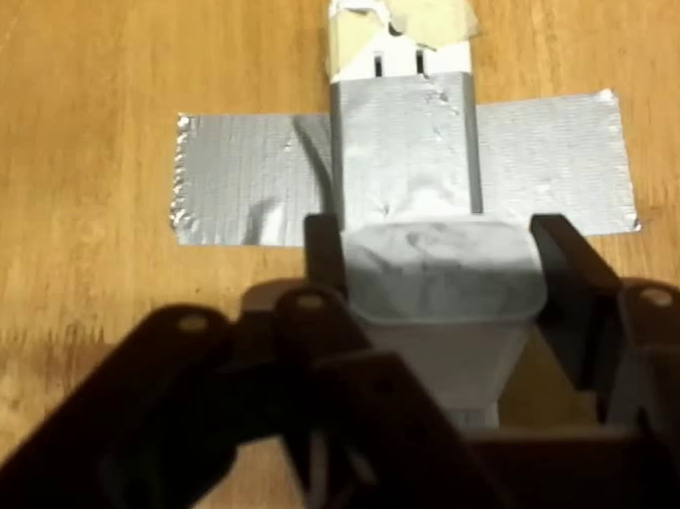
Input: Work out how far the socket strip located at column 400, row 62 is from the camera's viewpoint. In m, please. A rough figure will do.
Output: 0.23 m
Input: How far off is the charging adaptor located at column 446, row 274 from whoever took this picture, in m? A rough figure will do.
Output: 0.15 m
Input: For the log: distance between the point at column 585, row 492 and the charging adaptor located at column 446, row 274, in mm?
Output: 72 mm
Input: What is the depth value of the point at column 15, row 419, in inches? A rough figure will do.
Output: 10 in
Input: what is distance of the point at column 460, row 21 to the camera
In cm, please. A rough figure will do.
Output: 23 cm
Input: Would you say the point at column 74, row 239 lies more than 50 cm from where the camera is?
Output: No
